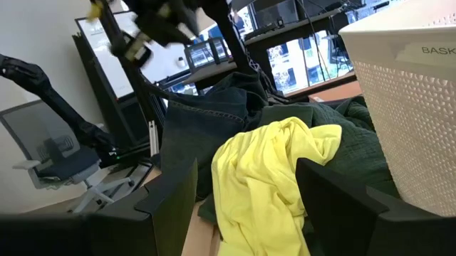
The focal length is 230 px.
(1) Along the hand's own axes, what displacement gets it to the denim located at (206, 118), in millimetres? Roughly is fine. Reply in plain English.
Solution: The TCP reaches the denim located at (206, 118) after a tool-frame translation of 58 mm left, 94 mm down and 372 mm forward.
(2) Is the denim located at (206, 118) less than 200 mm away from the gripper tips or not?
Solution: no
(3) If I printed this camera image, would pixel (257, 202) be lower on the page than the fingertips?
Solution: Yes.
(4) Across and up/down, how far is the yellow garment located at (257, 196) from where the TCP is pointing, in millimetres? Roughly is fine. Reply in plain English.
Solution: For the TCP to aim directly at the yellow garment located at (257, 196), the required in-plane correction is 23 mm right and 116 mm down.
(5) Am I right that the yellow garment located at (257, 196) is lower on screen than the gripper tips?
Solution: Yes.
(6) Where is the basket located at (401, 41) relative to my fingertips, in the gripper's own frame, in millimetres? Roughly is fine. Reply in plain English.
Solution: The fingertips will meet the basket located at (401, 41) after a gripper-frame move of 82 mm right, 57 mm up and 36 mm forward.
